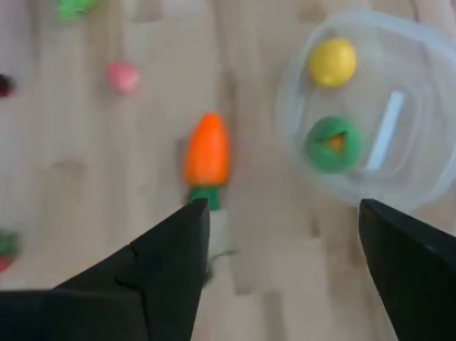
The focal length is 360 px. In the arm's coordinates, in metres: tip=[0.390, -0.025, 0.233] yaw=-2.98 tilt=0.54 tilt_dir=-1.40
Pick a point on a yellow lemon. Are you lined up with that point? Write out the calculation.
Yellow lemon: at (333, 59)
Spot straight below the gripper: (272, 218)
Offset right in the image ≈ 0.054 m
Offset up in the image ≈ 0.141 m
Image right, in the arm's axes = (cos(yaw), sin(yaw)) = (cos(-2.98), sin(-2.98)) = (-0.987, -0.161)
Image up, in the arm's axes = (-sin(yaw), cos(yaw)) = (0.161, -0.987)
Move = offset right * image right + offset up * image up = 0.054 * (-0.987, -0.161) + 0.141 * (0.161, -0.987) = (-0.031, -0.148) m
New position = tip + move = (0.390, -0.025) + (-0.031, -0.148) = (0.359, -0.173) m
Length of the move = sqrt((-0.031)^2 + (-0.148)^2) = 0.151 m
Lined up (within 0.02 m)? 0.151 >= 0.02, so no
